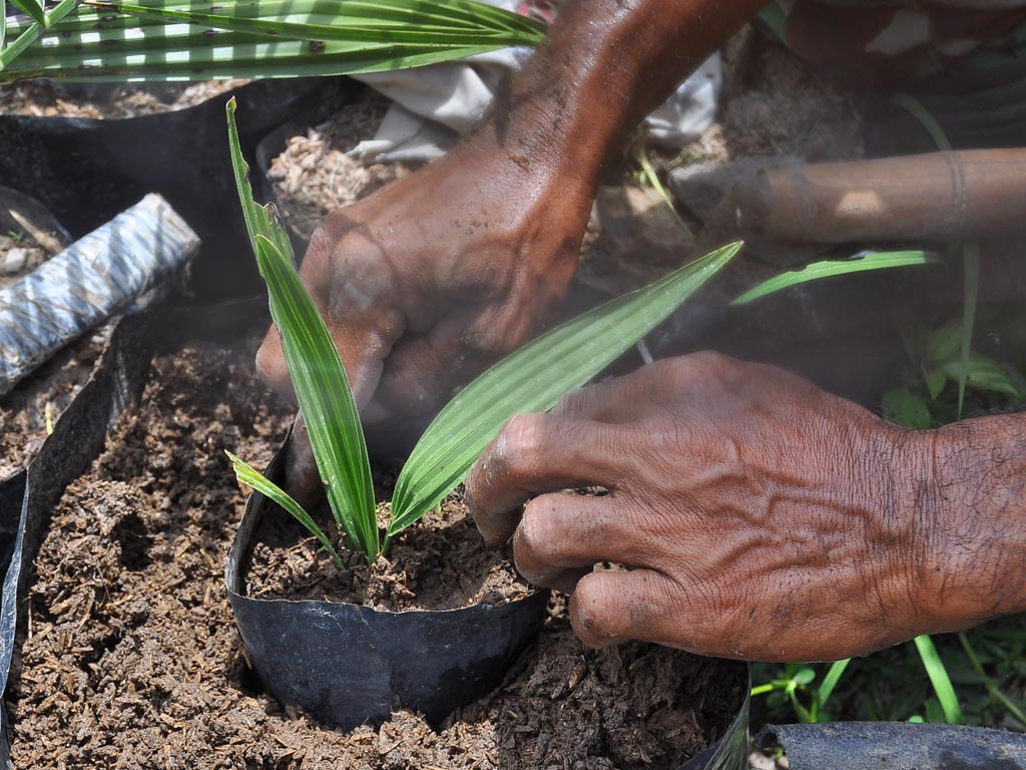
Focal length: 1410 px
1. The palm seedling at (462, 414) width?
Looks like 0.150 m.
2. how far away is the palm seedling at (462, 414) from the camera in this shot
Around 0.390 m.
